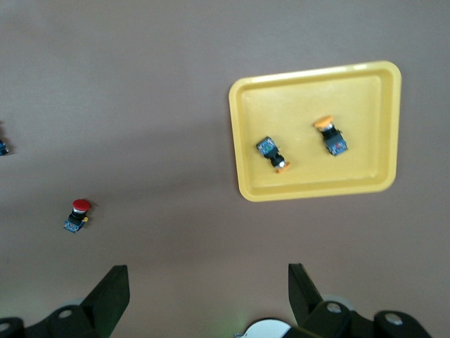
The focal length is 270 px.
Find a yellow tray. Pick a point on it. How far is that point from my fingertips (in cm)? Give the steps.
Where the fingertips would meet: at (208, 269), depth ≈ 16.4 cm
Yellow tray: at (278, 105), depth ≈ 57.0 cm
Forward = object depth − fingertip depth = 57.0 − 16.4 = 40.6 cm
Right of the fingertips ≈ 12.0 cm
Down from the fingertips ≈ -19.4 cm
Distance = √(forward² + right² + down²) = √(40.6² + 12.0² + (-19.4)²) = 46.6 cm
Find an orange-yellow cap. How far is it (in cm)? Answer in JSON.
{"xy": [320, 123], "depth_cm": 55.0}
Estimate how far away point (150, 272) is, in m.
0.709
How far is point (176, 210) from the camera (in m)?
0.652
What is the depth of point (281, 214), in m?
0.639
